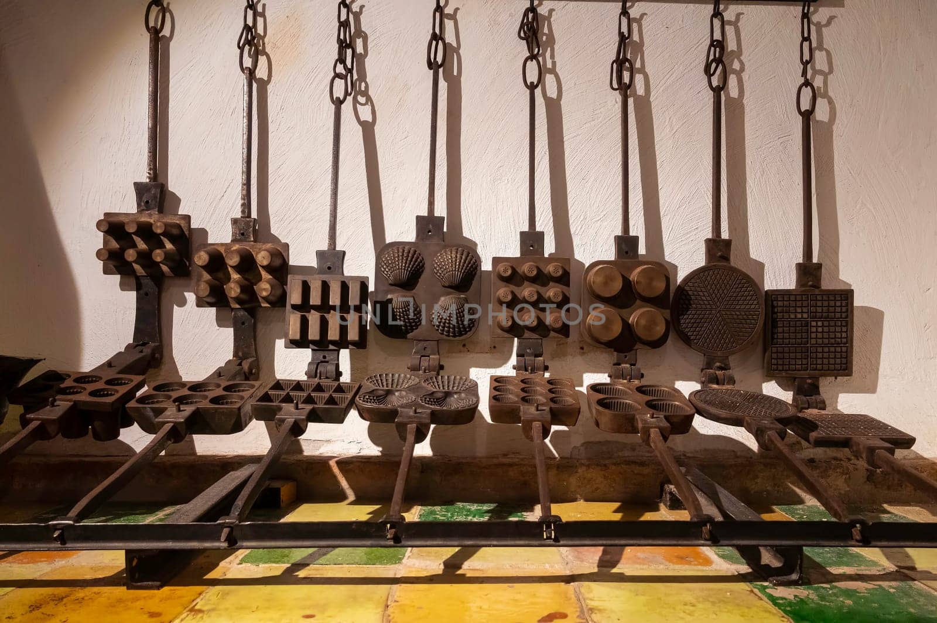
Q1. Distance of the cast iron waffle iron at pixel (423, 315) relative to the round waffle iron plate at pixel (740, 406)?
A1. approx. 48.7 cm

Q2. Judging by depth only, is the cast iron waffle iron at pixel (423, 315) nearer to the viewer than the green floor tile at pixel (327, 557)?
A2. no

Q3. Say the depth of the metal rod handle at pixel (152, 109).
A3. approx. 93.0 cm

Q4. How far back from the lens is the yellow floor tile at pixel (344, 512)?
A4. approx. 86.5 cm

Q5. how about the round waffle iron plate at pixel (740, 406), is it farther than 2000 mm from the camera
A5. no

